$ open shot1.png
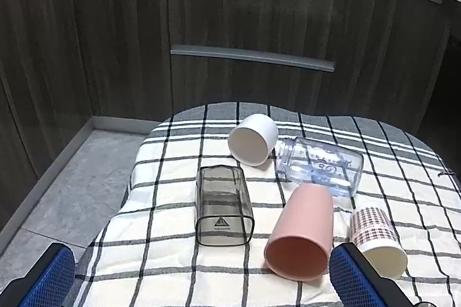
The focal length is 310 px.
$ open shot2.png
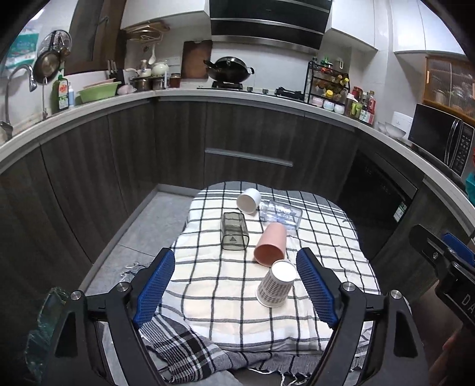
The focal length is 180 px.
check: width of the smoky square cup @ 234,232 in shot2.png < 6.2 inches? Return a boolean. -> True
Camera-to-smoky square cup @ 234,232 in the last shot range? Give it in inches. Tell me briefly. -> The depth is 19.9 inches.
